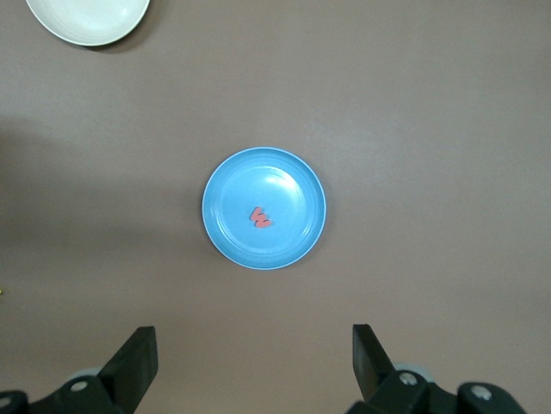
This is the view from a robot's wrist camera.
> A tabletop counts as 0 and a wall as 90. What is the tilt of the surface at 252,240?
2 deg
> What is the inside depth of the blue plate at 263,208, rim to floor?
1.6 cm
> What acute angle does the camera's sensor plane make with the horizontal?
6 deg
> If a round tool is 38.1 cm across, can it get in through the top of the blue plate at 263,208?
Nope
